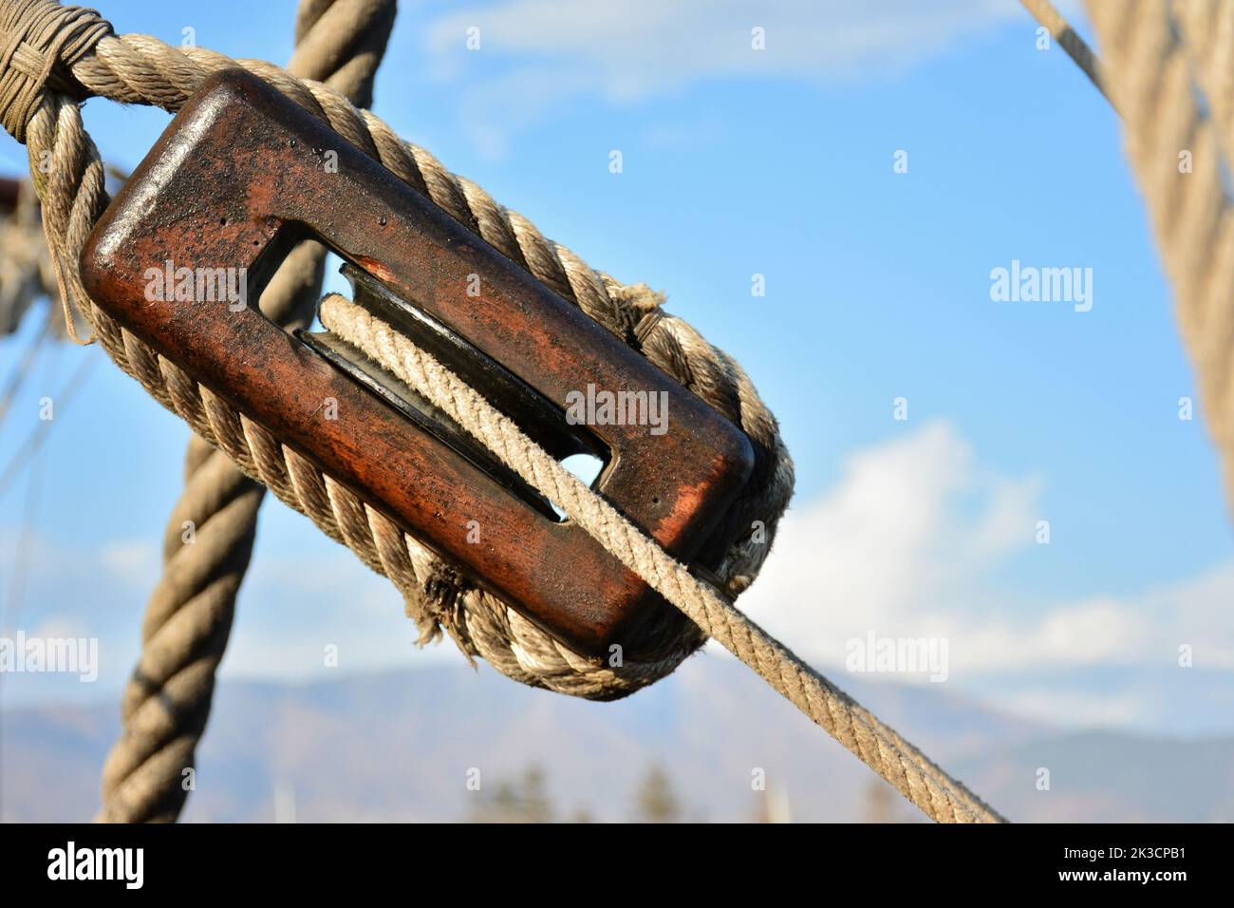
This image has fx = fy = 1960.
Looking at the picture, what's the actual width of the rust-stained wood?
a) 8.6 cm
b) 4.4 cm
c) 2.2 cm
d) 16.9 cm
a
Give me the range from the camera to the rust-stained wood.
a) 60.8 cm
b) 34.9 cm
a
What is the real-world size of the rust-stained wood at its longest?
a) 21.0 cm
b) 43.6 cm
a
